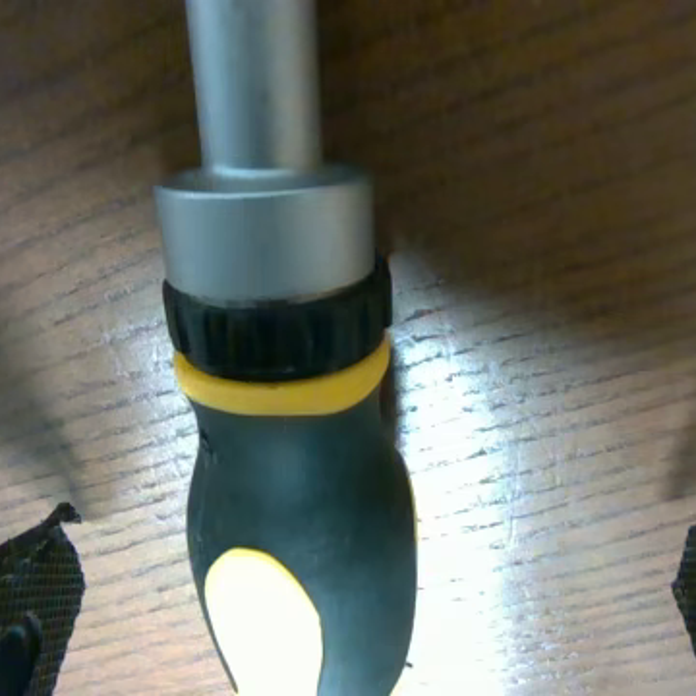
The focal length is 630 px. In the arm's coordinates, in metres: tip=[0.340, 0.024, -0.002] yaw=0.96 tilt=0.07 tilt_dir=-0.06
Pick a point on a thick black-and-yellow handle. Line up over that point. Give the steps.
Thick black-and-yellow handle: at (298, 524)
Going straight down, the gripper lands at: (371, 575)
Offset right in the image ≈ -0.009 m
Offset up in the image ≈ 0.028 m
Image right, in the arm's axes = (cos(yaw), sin(yaw)) = (cos(0.96), sin(0.96)) = (0.574, 0.819)
Image up, in the arm's axes = (-sin(yaw), cos(yaw)) = (-0.819, 0.574)
Move = offset right × image right + offset up × image up = -0.009 × (0.574, 0.819) + 0.028 × (-0.819, 0.574) = (-0.028, 0.009) m
Target = tip + move = (0.340, 0.024) + (-0.028, 0.009) = (0.312, 0.033) m
Distance to move = √((-0.028)² + 0.009²) = 0.029 m
Lined up to begin with (within 0.02 m)? 0.029 ≥ 0.02, so no
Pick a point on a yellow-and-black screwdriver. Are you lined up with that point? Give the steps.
Yellow-and-black screwdriver: at (277, 289)
Going straight down, the gripper lands at: (371, 575)
Offset right in the image ≈ -0.009 m
Offset up in the image ≈ 0.053 m
Image right, in the arm's axes = (cos(yaw), sin(yaw)) = (cos(0.96), sin(0.96)) = (0.574, 0.819)
Image up, in the arm's axes = (-sin(yaw), cos(yaw)) = (-0.819, 0.574)
Move = offset right × image right + offset up × image up = -0.009 × (0.574, 0.819) + 0.053 × (-0.819, 0.574) = (-0.049, 0.023) m
Target = tip + move = (0.340, 0.024) + (-0.049, 0.023) = (0.291, 0.047) m
Distance to move = √((-0.049)² + 0.023²) = 0.054 m
Lined up (within 0.02 m)? 0.054 ≥ 0.02, so no
